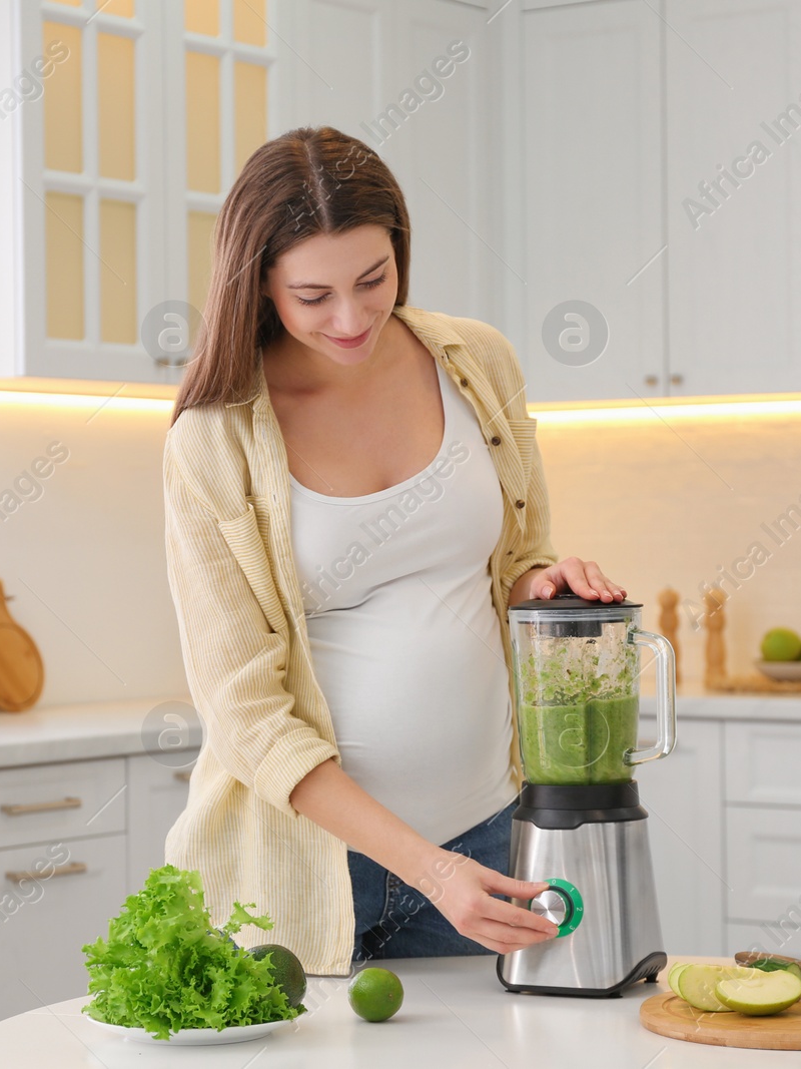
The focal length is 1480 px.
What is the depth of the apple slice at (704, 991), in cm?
111.9
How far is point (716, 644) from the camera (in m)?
3.645
